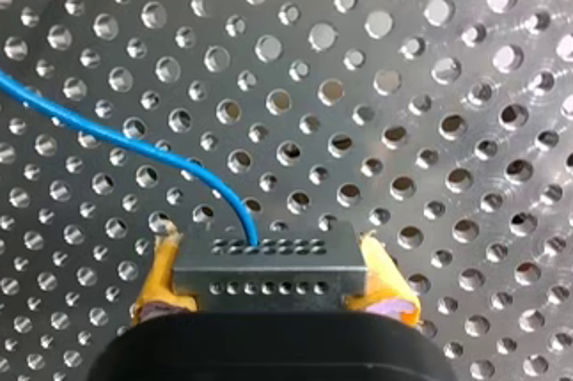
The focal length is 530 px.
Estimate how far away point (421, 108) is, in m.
0.195
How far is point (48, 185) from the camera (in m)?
0.229
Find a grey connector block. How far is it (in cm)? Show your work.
Pixel: (268, 277)
Opposite edges: (174, 279), (363, 263)
Apparent size = √((363 - 174)² + (279 - 263)²) = 190 px
Physical size ≈ 3.9 cm
Distance from the camera = focal length · physical size / apparent size = 530 · 3.9 / 190 = 10.9 cm
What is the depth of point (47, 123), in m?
0.221
